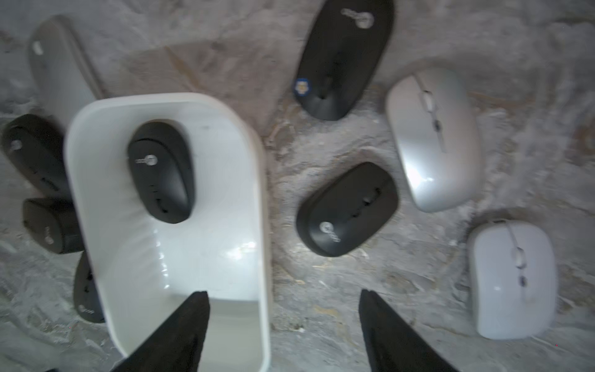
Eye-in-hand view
> How far away does the black mouse sit from the point where this was shot? In centimeters, please. Answer in JSON.
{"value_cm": 19.7}
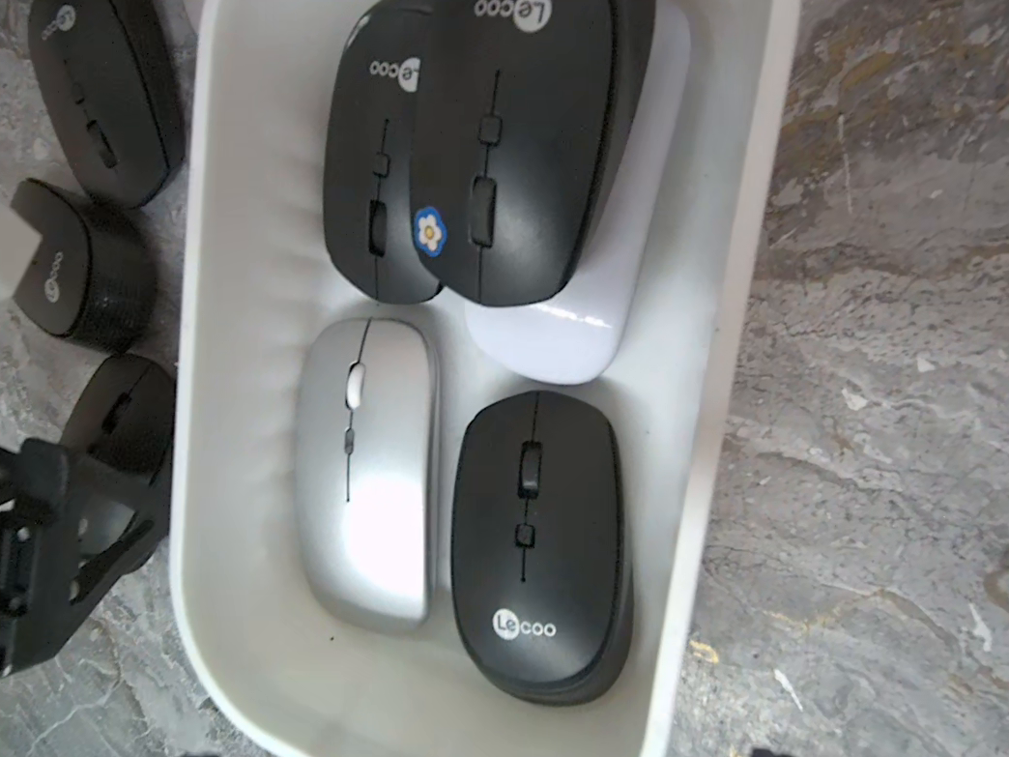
> How far away does the silver mouse at pixel column 365, row 469 sit from the point where this was shot? In centimeters, please. Answer in JSON.
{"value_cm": 22.6}
